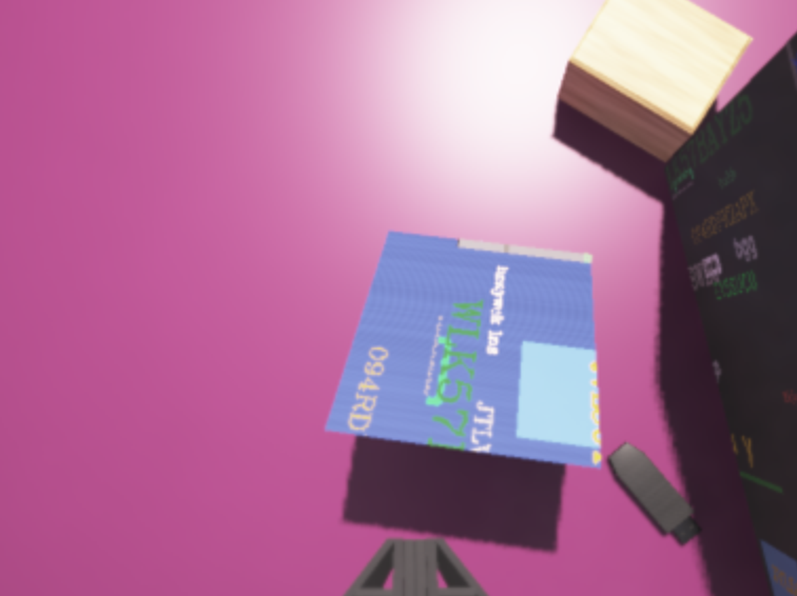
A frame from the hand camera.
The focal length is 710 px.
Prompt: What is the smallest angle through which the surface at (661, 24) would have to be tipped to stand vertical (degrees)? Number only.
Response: 90

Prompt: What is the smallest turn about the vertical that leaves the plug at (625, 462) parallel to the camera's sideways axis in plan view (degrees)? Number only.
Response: 50

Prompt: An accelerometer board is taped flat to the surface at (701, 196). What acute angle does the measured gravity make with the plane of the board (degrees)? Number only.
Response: 0

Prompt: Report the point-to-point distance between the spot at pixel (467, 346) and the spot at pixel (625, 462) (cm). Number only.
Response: 7

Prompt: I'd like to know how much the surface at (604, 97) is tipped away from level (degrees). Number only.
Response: 90

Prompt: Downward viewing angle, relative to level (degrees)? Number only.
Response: 82

